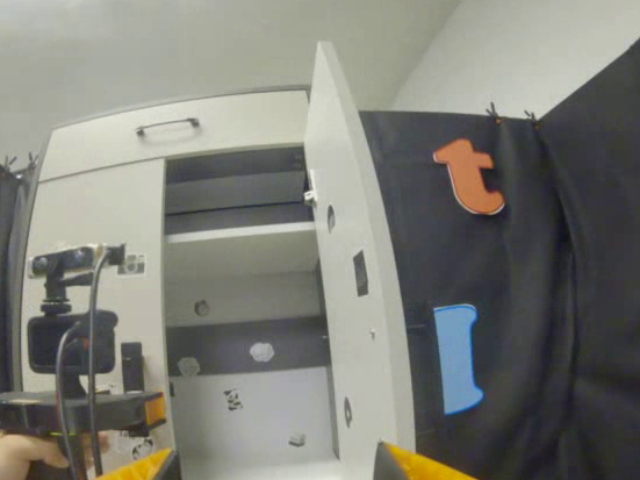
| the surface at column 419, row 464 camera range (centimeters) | 11.8 |
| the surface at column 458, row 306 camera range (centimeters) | 92.6 |
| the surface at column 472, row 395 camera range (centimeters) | 83.3 |
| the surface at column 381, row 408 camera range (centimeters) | 26.7 |
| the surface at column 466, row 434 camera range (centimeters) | 80.2 |
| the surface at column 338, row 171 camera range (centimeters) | 39.6 |
